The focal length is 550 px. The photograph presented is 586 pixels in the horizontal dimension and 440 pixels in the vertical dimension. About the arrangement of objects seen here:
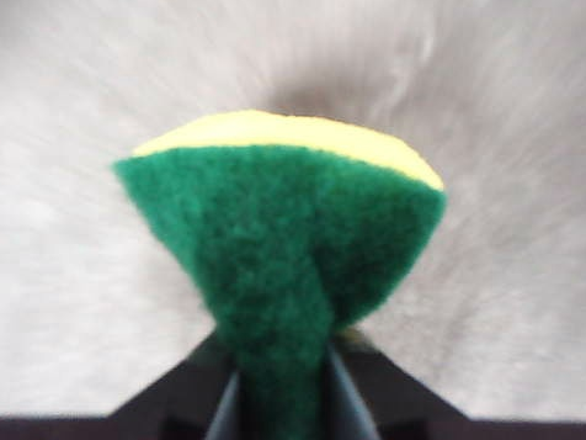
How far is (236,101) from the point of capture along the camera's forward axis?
0.524ft

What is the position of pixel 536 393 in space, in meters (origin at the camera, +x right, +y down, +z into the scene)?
(0.072, 0.051, 0.168)

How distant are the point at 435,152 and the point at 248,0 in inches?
2.68

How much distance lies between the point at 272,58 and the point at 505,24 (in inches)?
2.53

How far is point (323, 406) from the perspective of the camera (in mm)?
108

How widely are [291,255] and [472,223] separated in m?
0.078

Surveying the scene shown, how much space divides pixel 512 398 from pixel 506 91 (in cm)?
9.0

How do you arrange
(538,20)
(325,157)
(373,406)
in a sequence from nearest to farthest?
(373,406) → (325,157) → (538,20)

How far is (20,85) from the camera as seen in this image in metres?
0.163

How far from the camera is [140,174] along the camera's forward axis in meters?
0.118

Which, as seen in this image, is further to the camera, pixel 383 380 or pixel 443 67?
pixel 443 67

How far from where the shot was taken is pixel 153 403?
8.2 centimetres

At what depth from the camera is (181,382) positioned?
0.295 feet

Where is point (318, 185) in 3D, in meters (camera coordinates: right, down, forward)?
(0.005, -0.007, 0.107)

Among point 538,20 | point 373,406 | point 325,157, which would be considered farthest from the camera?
point 538,20

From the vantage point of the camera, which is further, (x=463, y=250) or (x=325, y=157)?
(x=463, y=250)

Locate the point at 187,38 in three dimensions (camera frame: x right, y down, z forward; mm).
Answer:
(-30, -52, 158)

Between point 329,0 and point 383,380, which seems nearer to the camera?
point 383,380

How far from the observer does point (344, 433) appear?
0.312 ft

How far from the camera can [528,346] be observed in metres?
0.166

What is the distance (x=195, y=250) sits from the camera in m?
0.107

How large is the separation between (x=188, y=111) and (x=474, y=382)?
117mm

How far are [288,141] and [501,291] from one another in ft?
0.293
